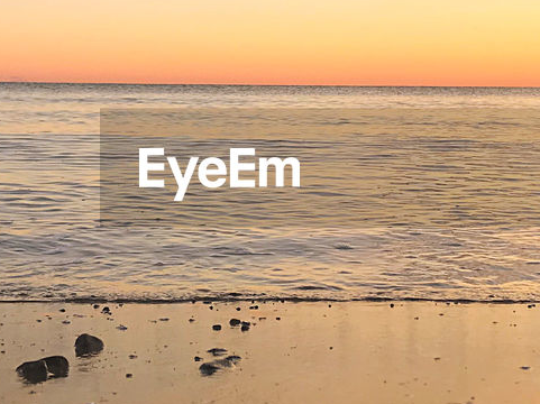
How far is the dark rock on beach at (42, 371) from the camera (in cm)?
515.6
